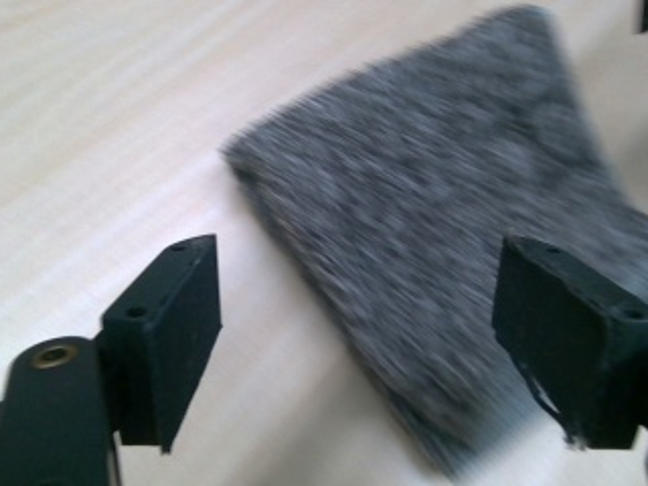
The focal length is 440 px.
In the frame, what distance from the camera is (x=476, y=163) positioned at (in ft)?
0.588

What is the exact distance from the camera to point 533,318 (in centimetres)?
8.8

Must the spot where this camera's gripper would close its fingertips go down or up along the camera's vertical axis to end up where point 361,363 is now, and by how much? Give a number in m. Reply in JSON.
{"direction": "down", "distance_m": 0.036}

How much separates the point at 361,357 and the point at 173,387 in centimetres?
9.1

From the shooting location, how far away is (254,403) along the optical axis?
146 millimetres

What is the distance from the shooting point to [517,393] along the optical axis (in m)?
0.146

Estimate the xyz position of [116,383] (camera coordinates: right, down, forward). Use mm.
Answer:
(-33, 22, 69)

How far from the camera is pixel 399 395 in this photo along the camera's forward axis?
14.7 cm

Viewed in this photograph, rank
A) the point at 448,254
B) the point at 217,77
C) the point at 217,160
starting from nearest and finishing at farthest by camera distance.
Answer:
the point at 448,254, the point at 217,160, the point at 217,77

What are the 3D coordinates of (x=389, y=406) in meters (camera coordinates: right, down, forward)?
(0.023, 0.056, 0.151)

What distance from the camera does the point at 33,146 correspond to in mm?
186

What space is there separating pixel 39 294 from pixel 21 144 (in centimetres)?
7.4

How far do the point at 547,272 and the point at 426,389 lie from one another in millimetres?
75

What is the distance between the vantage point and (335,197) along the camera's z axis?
0.167 m

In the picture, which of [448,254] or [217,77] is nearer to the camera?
[448,254]

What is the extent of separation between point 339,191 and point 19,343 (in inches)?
4.85

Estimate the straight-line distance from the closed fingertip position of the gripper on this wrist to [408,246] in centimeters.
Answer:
5.7

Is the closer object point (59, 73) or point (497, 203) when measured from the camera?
point (497, 203)

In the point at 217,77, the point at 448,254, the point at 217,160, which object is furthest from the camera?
the point at 217,77

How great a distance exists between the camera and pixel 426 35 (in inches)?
10.24

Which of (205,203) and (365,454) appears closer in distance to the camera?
(365,454)

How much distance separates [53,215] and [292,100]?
0.119 metres

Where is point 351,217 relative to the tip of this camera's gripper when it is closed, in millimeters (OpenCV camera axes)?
(2, -17, 52)

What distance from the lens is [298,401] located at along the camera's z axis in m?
0.148

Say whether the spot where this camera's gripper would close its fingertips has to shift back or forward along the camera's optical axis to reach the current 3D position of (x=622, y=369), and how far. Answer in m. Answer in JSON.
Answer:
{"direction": "back", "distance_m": 0.045}

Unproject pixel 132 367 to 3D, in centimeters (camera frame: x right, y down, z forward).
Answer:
(-3.0, 2.0, 6.8)

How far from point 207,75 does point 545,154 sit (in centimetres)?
16.3
